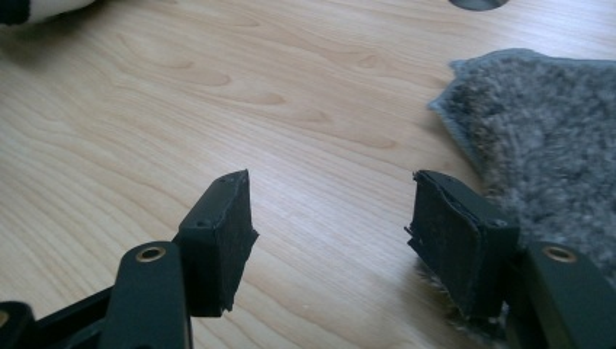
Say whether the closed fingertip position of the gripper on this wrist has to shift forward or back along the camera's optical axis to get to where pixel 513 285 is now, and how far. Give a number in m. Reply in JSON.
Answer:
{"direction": "back", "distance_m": 0.046}

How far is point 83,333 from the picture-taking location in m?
0.061

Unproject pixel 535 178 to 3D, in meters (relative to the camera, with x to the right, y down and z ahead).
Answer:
(0.108, 0.002, 0.149)

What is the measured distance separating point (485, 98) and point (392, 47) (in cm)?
9.2

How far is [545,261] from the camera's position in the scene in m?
0.061

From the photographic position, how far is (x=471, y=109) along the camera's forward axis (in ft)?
0.568

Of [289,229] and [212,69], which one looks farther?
[212,69]

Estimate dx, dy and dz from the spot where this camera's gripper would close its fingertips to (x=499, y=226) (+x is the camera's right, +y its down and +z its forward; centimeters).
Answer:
(3.2, 0.4, -4.6)

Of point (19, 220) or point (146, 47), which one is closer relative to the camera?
point (19, 220)

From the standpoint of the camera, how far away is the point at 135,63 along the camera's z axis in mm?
269

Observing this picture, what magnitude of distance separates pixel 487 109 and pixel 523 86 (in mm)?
24

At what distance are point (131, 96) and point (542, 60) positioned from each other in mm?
281

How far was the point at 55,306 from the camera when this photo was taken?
0.177 metres

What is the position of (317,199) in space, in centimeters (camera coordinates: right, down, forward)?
(0.6, 1.5, 18.5)

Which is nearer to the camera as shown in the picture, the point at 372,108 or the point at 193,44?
the point at 372,108

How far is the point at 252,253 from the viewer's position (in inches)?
6.88

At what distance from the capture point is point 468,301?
2.80 inches

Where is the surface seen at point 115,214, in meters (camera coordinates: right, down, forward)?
(-0.122, 0.026, 0.200)

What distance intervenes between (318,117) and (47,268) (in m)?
0.192

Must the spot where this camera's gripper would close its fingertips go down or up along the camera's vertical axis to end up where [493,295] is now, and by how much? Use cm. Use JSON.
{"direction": "down", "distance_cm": 2.1}

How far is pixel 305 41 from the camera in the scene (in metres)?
0.252

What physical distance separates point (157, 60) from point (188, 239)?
0.818ft

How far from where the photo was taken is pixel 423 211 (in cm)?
9.0

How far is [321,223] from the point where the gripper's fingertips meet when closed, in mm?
69

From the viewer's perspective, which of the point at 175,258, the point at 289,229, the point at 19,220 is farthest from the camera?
the point at 19,220

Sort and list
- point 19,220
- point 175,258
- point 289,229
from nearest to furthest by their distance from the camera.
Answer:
point 175,258 < point 289,229 < point 19,220

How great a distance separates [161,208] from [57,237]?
0.069m
